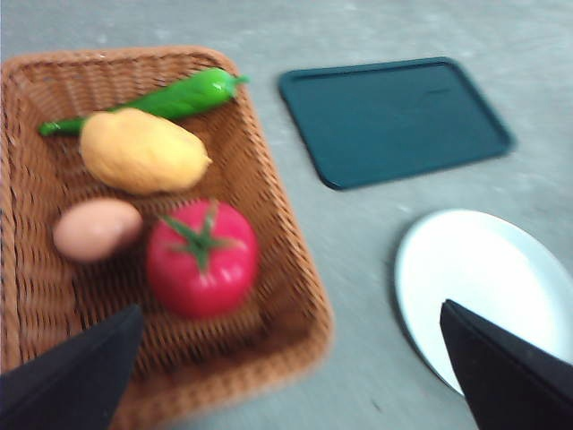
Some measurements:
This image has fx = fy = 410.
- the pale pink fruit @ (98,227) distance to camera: 28.9 centimeters.
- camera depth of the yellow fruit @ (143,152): 30.5 centimeters.
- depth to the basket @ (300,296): 29.1 centimeters.
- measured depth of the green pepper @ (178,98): 35.0 centimeters.
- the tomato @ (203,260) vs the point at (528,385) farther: The tomato @ (203,260).
